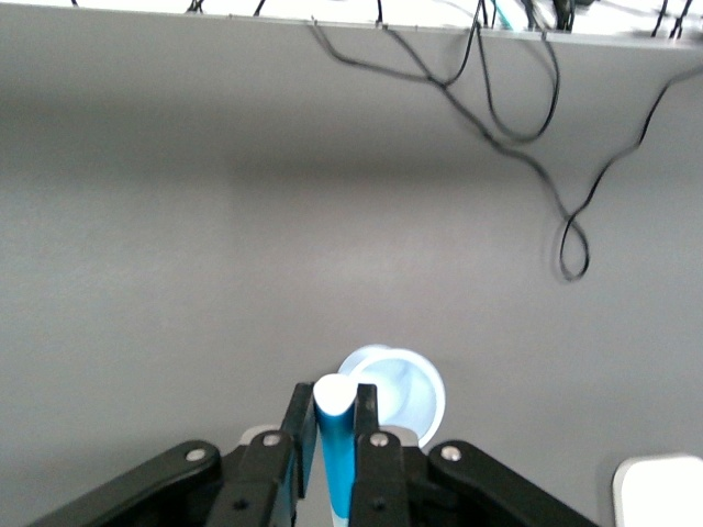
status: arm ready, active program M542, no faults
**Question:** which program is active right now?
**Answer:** M542

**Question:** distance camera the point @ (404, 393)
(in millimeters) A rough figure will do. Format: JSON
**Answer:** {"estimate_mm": 460}

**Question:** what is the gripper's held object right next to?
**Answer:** it's right next to a pale, round cup-like object.

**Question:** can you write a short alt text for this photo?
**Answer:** a black robot gripper holds a blue and white cylinder over a plain grey surface with loose black cables.

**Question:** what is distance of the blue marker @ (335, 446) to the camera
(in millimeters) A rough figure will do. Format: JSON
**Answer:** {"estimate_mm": 149}

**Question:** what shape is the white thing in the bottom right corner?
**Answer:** a rectangle with rounded corners, partly cut off

